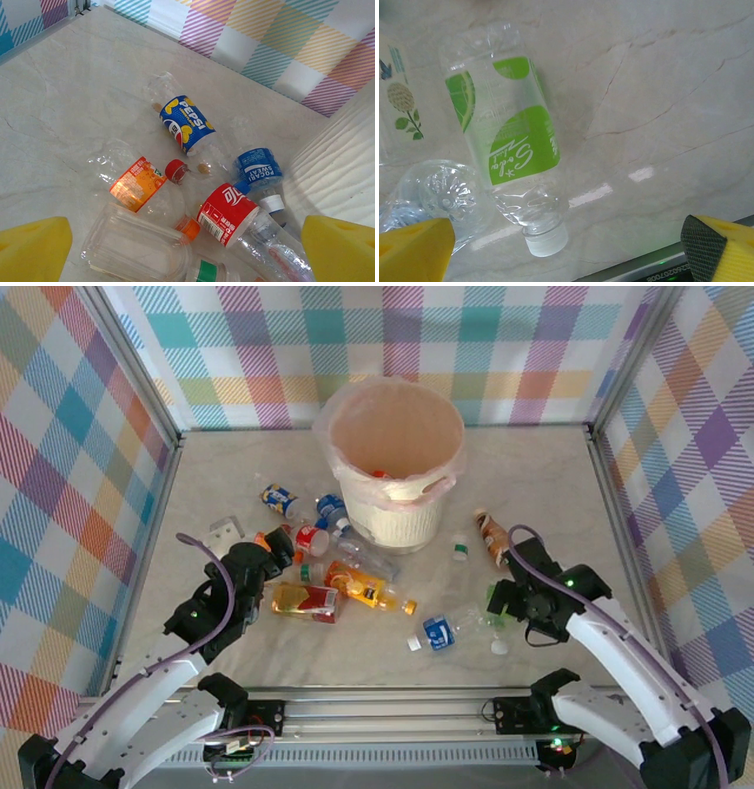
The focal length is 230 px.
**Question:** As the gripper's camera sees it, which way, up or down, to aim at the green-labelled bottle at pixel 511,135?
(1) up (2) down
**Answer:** (1) up

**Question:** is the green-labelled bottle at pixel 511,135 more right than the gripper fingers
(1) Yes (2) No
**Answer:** (2) No

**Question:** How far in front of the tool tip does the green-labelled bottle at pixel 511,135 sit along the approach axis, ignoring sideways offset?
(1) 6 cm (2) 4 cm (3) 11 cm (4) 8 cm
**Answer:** (1) 6 cm

